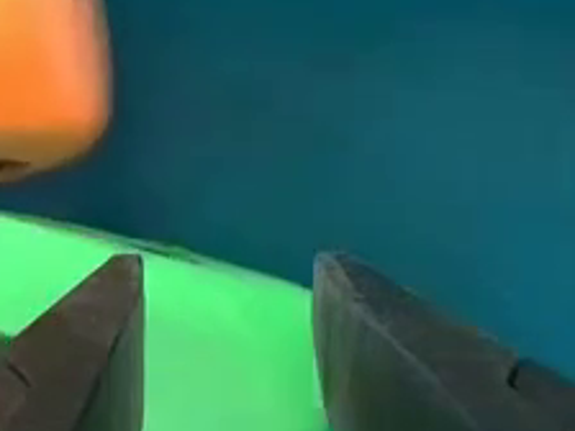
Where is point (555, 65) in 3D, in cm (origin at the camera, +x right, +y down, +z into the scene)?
(6.5, -3.8, 21.6)

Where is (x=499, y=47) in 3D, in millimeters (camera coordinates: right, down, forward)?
(52, -43, 216)

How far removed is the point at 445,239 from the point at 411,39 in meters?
0.05

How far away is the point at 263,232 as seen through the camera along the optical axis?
215mm

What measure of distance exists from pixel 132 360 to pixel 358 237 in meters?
0.13

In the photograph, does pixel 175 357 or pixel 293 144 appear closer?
pixel 175 357

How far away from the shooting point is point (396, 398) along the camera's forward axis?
0.08 m

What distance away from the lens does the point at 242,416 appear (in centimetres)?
12.2

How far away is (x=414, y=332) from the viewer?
0.09 m

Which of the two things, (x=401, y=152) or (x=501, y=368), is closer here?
(x=501, y=368)

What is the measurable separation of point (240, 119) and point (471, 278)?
69 mm

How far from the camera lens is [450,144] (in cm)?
21.5

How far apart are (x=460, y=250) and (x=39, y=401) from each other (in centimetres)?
16.1

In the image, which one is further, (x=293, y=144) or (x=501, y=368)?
(x=293, y=144)

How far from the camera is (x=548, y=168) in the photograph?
0.21m

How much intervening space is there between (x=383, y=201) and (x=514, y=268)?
3.5 centimetres

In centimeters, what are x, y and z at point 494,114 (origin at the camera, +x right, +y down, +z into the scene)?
(5.0, -2.6, 21.5)

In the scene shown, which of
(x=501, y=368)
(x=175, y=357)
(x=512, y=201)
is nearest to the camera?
(x=501, y=368)

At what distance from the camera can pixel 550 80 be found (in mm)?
216

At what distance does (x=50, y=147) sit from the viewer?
180 mm

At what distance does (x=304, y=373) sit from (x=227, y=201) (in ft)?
0.31

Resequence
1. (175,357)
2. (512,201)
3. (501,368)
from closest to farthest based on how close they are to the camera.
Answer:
(501,368) < (175,357) < (512,201)

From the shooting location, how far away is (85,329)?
0.263 feet
